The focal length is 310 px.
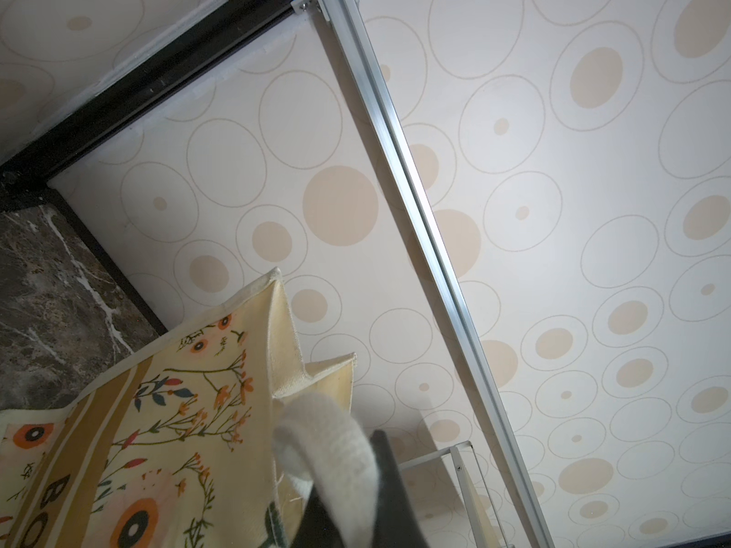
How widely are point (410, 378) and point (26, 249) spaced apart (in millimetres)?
545

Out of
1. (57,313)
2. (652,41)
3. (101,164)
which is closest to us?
(57,313)

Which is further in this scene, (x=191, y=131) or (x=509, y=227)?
(x=509, y=227)

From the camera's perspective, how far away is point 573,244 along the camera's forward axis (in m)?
0.450

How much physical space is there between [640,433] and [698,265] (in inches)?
12.66

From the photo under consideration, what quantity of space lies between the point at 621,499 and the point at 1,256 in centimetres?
109.3

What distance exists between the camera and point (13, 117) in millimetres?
302

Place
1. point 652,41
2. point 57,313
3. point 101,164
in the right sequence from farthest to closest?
1. point 101,164
2. point 652,41
3. point 57,313

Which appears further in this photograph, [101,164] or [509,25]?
[101,164]

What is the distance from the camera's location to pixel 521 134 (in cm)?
39.5

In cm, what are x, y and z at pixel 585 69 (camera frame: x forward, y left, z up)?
(36.9, -25.8, 22.4)

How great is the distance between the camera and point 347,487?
67 millimetres

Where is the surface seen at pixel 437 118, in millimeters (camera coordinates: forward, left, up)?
(387, -89, 181)

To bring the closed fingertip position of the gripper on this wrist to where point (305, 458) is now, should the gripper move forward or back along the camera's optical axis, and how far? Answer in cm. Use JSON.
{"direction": "back", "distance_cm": 2.0}

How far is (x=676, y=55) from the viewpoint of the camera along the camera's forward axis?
1.202ft

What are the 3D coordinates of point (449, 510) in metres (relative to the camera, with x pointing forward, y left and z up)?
(0.691, -0.187, -0.495)

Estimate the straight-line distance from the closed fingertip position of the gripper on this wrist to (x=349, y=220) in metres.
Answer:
0.362

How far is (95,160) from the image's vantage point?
0.392 metres

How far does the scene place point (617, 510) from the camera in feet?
2.240

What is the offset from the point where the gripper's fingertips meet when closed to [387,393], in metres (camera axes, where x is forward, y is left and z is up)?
(0.469, -0.043, -0.155)

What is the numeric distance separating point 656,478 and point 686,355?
0.968ft

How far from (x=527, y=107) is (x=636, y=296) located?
326mm

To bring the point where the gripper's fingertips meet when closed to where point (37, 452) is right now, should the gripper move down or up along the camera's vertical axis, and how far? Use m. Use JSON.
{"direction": "down", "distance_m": 0.099}

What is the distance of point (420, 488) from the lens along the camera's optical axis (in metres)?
0.664

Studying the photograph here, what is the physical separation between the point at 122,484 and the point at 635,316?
652 mm

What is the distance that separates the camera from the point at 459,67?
366mm

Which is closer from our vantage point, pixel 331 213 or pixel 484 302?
pixel 331 213
